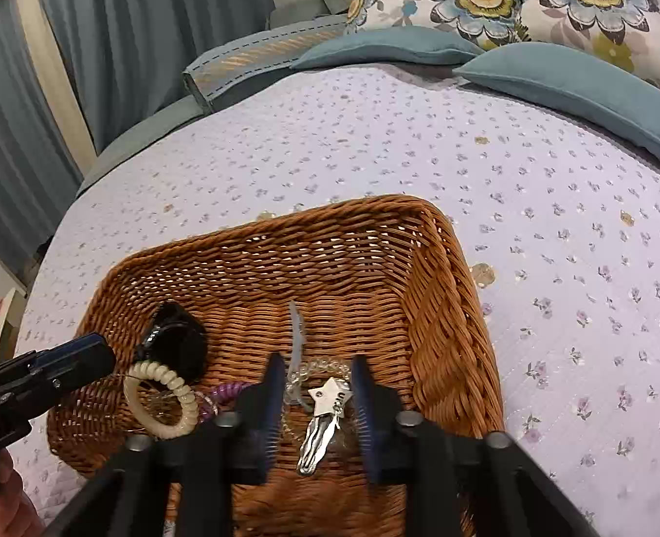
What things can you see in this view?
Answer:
Wicker basket, coil hair ties, star hair clip, black clip, cushions, curtain
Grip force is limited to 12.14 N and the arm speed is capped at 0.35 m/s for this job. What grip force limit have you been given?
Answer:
12.14 N
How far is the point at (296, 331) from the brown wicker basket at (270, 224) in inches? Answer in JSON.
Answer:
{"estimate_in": 3.0}
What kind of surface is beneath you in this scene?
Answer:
It is a soft, bed-like surface covered in pale fabric with a small floral print.
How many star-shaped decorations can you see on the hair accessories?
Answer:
There is one star-shaped decoration.
